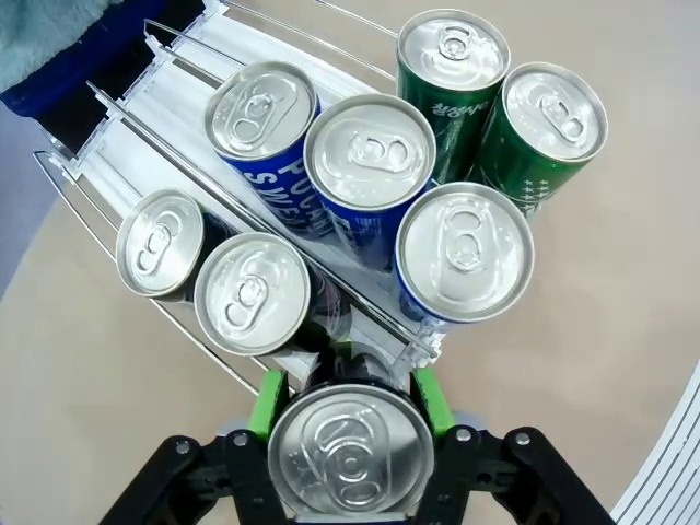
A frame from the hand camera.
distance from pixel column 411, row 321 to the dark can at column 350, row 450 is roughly 169 millimetres
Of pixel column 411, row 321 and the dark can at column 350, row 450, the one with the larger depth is pixel column 411, row 321.
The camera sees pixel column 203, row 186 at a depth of 303 millimetres.
